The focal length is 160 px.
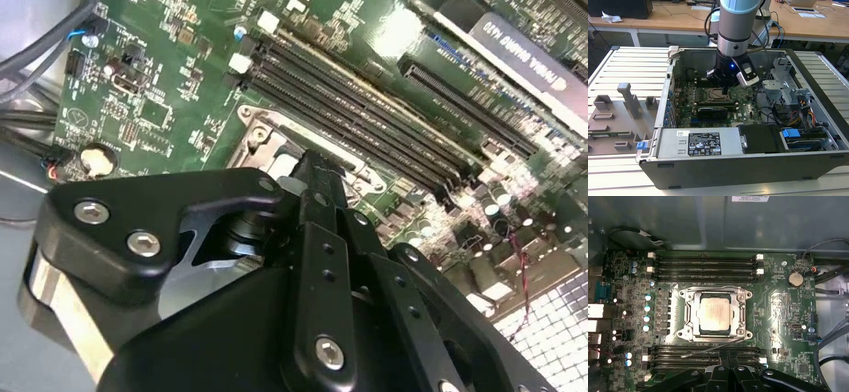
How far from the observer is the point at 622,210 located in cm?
15.4

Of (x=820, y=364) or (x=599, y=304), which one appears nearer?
(x=599, y=304)

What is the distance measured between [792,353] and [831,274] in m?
0.132

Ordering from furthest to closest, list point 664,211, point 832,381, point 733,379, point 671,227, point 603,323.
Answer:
point 832,381
point 603,323
point 671,227
point 664,211
point 733,379

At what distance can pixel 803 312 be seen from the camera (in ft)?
0.744

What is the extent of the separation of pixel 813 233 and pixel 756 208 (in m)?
0.086

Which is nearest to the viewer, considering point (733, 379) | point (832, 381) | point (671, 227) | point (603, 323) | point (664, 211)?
point (733, 379)

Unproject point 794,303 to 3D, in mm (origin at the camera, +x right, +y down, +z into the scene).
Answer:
(110, 11, 228)

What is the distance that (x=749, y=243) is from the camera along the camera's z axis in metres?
0.213

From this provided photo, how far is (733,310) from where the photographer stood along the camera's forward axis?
0.717ft

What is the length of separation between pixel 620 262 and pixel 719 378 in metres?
0.218

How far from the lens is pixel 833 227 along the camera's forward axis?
0.172 meters

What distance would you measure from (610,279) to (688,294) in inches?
4.47

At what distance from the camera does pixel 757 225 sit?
0.171 m

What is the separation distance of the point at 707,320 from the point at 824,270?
0.195 m

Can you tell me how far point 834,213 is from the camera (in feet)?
0.488

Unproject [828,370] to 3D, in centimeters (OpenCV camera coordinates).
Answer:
(15.9, 10.7, 23.0)

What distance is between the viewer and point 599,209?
15.1 centimetres

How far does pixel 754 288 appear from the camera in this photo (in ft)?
0.754

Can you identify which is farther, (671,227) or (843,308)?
(843,308)

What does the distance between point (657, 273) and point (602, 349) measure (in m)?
0.122

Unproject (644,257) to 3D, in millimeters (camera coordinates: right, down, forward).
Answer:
(-107, -55, 234)
